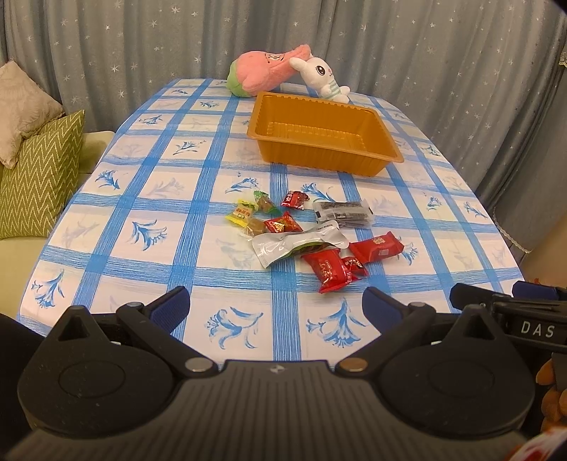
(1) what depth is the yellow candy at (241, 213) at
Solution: 350 millimeters
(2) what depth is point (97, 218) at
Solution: 323 millimeters
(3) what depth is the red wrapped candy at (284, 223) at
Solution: 337 millimeters
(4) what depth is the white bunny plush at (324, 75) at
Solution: 609 millimeters
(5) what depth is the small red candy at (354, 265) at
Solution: 303 millimeters
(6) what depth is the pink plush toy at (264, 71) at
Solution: 606 millimeters
